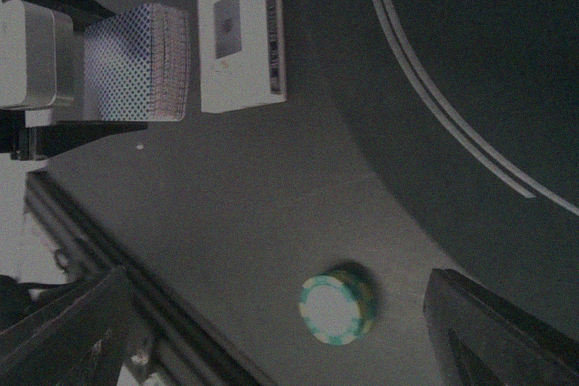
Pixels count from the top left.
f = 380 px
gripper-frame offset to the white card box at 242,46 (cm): 2.2 left, then 2.9 up, then 18.4 forward
